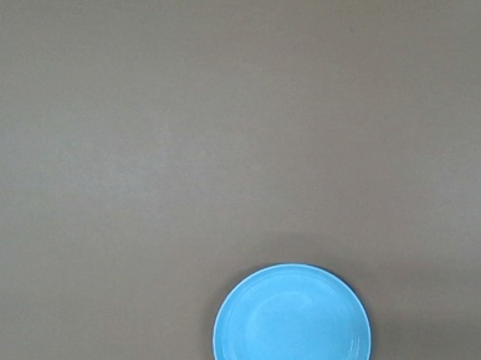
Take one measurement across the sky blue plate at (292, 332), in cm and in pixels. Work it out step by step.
Real size ≈ 19.9 cm
Edges: (214, 341), (371, 341)
Size in pixels = 371 − 214 = 157 px
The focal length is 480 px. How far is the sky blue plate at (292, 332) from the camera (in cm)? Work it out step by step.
Distance from the camera = focal length × real size ÷ size in pixels = 480 × 19.9 ÷ 157 = 60.8 cm
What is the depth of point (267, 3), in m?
0.615
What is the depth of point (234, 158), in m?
0.623
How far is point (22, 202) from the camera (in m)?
0.623
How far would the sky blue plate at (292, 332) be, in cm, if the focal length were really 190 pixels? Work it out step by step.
Distance from the camera = focal length × real size ÷ size in pixels = 190 × 19.9 ÷ 157 = 24.1 cm
